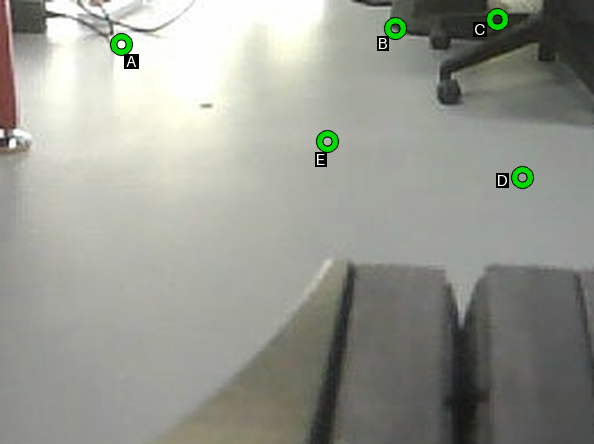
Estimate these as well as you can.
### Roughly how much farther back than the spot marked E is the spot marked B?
0.67m

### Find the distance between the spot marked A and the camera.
2.90m

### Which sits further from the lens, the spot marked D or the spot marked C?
The spot marked C

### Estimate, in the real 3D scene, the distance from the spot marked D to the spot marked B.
0.96m

